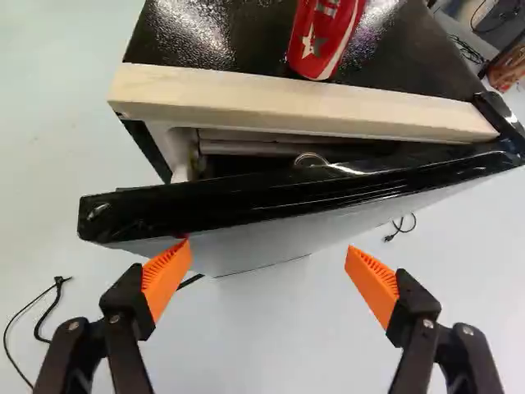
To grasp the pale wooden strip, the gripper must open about 5.9 cm.
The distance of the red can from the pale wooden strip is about 5.8 cm.
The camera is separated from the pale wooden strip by 20.7 cm.
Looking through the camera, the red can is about 17.8 cm away.
